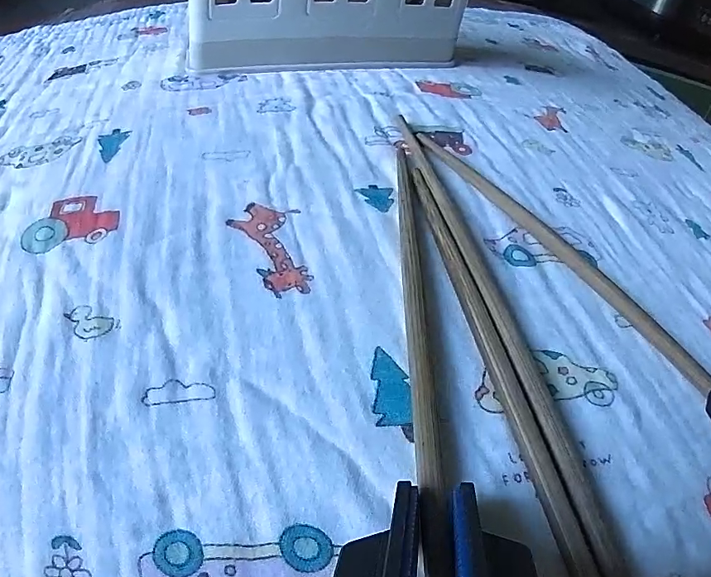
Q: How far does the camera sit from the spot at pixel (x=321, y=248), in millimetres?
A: around 190 mm
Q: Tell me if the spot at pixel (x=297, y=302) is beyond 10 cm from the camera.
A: yes
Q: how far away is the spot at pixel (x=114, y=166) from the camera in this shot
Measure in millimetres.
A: around 221 mm
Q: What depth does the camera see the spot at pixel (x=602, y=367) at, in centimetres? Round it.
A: around 16 cm
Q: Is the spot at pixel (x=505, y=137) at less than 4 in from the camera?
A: no
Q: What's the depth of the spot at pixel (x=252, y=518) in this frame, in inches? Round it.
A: around 5 in
